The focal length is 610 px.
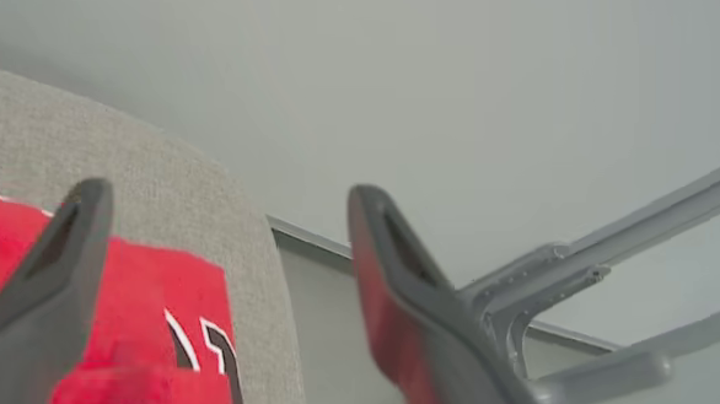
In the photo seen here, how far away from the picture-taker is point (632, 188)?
812mm

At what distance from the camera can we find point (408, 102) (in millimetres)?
667

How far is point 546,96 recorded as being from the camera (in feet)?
2.27

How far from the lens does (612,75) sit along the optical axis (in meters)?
0.68

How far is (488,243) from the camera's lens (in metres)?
0.93

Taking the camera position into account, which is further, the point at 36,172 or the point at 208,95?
the point at 208,95

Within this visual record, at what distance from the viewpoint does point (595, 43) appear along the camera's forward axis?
25.13 inches

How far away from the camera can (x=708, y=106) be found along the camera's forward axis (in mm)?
736

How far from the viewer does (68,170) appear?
9.94 inches

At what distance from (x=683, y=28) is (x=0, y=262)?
65.5 cm

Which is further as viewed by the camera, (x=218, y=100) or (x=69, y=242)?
(x=218, y=100)

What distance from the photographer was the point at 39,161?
0.798 feet

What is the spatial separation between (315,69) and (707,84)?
0.42 m

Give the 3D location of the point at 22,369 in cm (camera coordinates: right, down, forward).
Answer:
(-4.0, 2.0, 6.6)

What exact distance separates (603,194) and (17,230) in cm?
75.6

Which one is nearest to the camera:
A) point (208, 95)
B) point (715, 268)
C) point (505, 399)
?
point (505, 399)

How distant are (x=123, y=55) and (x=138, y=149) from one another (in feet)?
0.98

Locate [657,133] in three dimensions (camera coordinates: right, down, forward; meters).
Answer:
(0.334, -0.081, 0.763)

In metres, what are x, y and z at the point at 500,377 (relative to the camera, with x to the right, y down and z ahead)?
(0.016, 0.020, 0.075)

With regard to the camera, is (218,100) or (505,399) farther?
(218,100)

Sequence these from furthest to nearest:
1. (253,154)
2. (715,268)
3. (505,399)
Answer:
(715,268) > (253,154) > (505,399)

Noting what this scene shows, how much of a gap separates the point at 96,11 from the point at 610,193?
64.5 centimetres
